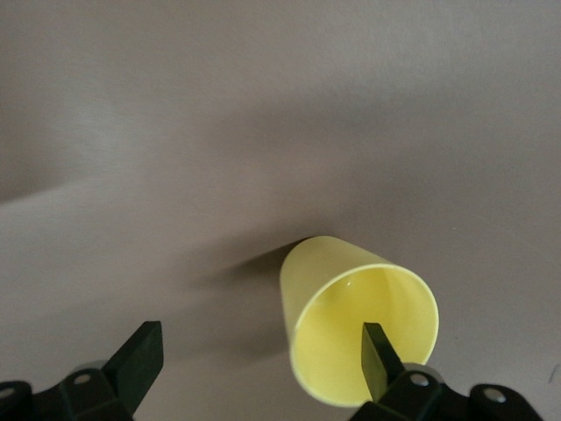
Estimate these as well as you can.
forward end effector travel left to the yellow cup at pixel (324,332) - 5.3cm
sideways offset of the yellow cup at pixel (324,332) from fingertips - right by 3.7cm
